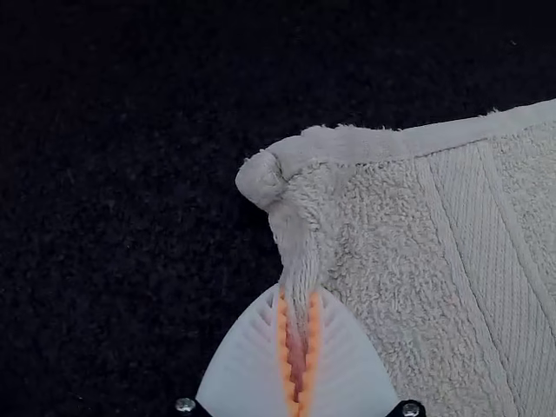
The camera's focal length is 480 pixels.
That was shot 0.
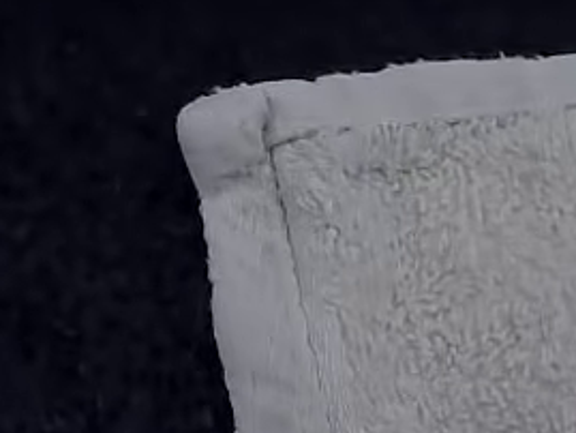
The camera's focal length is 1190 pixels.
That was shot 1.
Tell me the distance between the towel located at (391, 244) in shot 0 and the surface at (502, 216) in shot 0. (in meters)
About 0.037 metres.
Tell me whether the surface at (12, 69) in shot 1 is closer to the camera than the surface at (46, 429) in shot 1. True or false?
False.
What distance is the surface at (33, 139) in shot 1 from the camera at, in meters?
The surface at (33, 139) in shot 1 sits about 0.170 metres away.
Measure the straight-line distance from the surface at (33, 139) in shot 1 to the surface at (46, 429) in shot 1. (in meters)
My estimate is 0.044 metres.
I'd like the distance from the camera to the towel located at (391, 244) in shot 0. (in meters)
I'd say 0.127 metres.
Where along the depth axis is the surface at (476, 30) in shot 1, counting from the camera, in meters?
Close to 0.186 metres.
